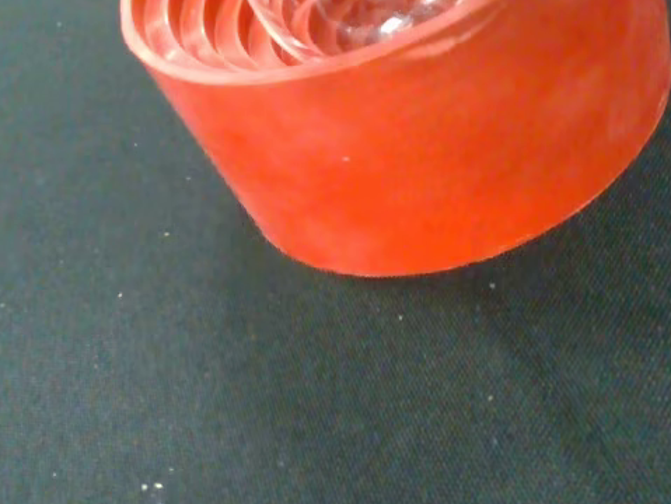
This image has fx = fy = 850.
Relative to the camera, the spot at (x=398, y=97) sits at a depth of 12.7cm.
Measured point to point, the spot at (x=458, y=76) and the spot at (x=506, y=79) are 0.8cm apart.
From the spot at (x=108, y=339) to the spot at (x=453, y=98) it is 9.2cm.
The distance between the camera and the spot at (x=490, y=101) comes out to 13.1cm.
